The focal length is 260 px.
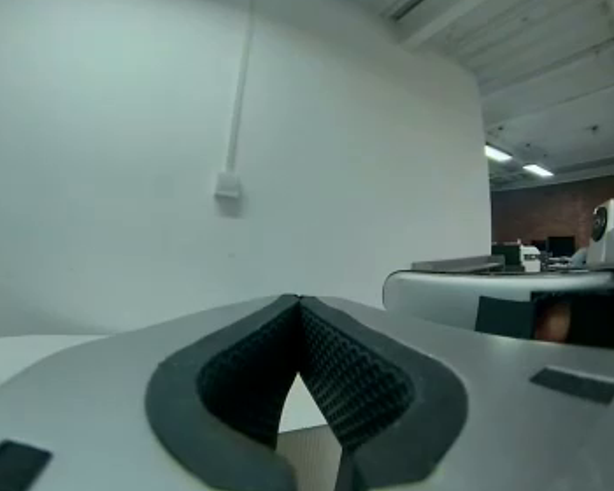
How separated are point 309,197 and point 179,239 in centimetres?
65.4

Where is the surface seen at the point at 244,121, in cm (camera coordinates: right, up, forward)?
(-30.2, 58.4, 114.7)

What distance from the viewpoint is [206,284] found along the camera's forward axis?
113.9 centimetres

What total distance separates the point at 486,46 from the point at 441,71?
0.525m

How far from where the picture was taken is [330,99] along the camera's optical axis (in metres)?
1.352

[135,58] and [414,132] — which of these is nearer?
[135,58]

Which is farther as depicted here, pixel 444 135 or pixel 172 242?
pixel 444 135

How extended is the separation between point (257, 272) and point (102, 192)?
2.486 feet

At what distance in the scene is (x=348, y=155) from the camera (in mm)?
1425

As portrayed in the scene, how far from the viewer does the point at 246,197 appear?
1.189 meters

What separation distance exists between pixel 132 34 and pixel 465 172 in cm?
248.5

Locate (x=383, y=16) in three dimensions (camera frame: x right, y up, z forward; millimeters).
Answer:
(638, 1734, 1515)

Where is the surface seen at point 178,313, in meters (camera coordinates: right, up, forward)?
(-0.537, -0.307, 1.091)

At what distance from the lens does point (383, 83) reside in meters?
1.525

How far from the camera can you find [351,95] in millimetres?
1414

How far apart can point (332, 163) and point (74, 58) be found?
1411mm

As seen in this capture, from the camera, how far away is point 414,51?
1668mm

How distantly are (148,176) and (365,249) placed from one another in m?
1.171

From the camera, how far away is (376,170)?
59.92 inches

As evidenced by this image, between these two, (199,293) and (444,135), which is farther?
(444,135)

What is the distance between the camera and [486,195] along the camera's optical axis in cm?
213.1
